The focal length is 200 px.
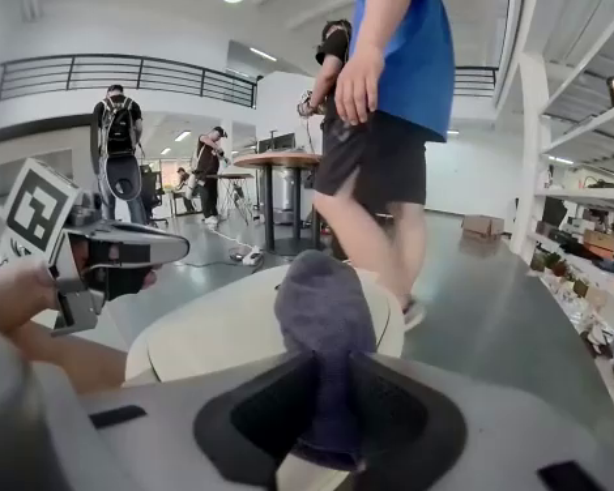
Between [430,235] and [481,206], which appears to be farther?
[481,206]

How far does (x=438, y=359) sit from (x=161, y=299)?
1.314 metres

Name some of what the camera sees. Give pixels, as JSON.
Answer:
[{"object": "beige trash bin", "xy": [238, 325]}, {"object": "dark cloth", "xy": [322, 307]}]

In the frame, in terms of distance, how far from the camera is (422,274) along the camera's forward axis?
3.930 ft

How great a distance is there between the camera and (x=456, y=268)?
1.268 m

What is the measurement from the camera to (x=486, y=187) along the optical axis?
3.743m

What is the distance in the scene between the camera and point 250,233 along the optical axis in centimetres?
238.5

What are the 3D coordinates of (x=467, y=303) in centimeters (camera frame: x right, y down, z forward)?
(84.8, 30.9, 82.4)

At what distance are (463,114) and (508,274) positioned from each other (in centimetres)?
409.5

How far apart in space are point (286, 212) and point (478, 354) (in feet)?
8.311

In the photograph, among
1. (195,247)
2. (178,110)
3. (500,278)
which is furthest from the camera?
(178,110)

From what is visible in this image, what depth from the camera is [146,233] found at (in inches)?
7.49

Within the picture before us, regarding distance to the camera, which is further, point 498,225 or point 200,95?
point 200,95

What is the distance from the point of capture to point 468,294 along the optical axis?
2.973 ft

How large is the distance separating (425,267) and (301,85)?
183.39 inches

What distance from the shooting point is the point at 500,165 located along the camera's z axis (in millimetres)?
3365

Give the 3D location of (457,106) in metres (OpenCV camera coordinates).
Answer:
(3.205, -3.131, 3.072)

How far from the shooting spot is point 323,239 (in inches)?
82.73
